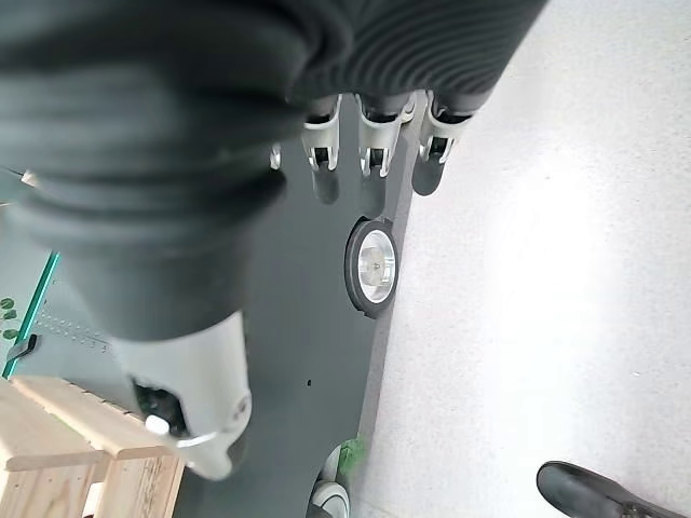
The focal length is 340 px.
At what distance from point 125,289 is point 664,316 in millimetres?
708

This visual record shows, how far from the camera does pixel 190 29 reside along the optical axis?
1.70 inches

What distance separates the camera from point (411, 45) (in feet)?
0.218

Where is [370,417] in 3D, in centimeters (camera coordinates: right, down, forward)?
(8.7, 29.6, 71.3)

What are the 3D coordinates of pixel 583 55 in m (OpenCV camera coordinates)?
(0.491, -0.425, 0.654)

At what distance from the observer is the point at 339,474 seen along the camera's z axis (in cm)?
68.1

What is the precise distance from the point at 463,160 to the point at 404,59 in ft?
2.442

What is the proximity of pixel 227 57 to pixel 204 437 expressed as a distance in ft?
0.258

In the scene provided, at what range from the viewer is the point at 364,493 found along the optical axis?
68.7 cm

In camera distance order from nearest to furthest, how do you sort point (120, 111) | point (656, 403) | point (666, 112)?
point (120, 111) → point (656, 403) → point (666, 112)

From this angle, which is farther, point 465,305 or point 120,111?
point 465,305

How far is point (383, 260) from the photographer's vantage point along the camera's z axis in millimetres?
693

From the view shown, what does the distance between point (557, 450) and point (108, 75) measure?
2.310ft

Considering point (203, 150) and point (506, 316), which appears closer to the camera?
point (203, 150)

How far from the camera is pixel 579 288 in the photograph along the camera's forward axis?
1.891ft

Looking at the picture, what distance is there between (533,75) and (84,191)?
0.878 metres

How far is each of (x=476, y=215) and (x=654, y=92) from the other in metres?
0.347

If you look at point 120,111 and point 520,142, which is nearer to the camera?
point 120,111

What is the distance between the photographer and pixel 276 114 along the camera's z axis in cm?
5.8

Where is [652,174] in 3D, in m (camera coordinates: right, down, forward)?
(0.534, -0.167, 0.559)

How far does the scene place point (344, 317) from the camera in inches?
23.83

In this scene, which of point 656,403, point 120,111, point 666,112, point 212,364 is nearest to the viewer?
point 120,111

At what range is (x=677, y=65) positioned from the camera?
0.569 meters
